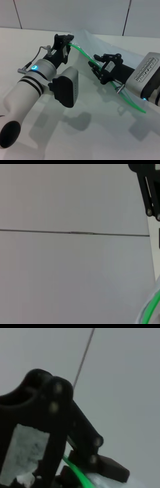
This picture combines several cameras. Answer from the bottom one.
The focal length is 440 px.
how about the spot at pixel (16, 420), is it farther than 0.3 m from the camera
No.
